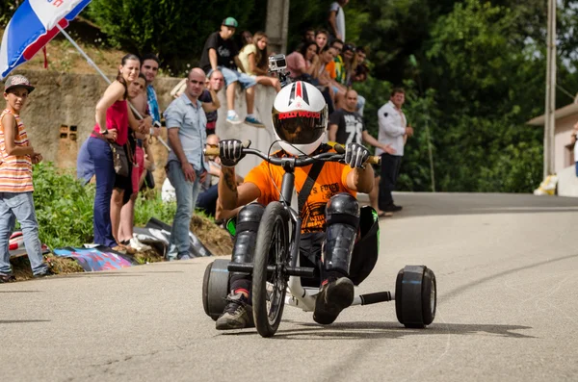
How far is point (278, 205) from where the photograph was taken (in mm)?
6609

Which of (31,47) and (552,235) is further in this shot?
(552,235)

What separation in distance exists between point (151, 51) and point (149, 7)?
89cm

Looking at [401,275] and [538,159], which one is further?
[538,159]

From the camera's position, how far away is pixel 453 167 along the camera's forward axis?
50.4m

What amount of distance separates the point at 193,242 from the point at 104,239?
200 cm

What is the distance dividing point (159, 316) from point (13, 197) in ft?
9.45

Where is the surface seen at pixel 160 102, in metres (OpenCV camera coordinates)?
(-1.89, -1.30, 17.78)

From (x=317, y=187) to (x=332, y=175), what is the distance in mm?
135

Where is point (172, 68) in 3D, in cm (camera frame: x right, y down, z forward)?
(-193, -203, 2009)

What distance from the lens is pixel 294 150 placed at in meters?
7.30

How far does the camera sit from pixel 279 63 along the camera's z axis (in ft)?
25.7

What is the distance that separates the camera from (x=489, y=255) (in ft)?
44.1

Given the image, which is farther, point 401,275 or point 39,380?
point 401,275

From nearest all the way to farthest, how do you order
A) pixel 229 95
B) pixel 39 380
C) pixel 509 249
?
pixel 39 380 < pixel 509 249 < pixel 229 95

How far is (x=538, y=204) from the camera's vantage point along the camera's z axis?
2358 centimetres

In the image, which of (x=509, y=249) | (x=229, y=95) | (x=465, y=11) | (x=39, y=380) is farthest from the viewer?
(x=465, y=11)

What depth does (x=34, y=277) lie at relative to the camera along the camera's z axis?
10.5 metres

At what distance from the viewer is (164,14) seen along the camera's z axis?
751 inches

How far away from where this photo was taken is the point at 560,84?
62.9 metres

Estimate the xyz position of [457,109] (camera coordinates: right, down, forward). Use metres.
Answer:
(7.43, -3.62, 53.50)

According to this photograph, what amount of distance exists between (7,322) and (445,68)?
154ft

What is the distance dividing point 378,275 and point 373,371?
5.36 m
